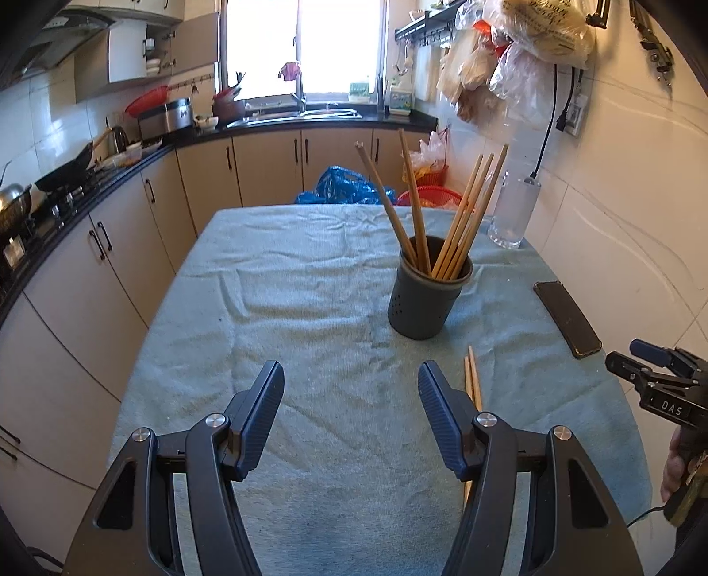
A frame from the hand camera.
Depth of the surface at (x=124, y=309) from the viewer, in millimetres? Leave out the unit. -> 828
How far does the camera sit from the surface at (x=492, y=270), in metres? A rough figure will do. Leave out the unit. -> 0.43
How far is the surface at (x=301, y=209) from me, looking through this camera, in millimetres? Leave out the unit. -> 549
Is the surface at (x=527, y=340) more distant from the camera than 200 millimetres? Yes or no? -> yes
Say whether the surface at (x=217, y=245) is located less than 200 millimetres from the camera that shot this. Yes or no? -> no
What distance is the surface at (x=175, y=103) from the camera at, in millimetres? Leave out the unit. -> 952
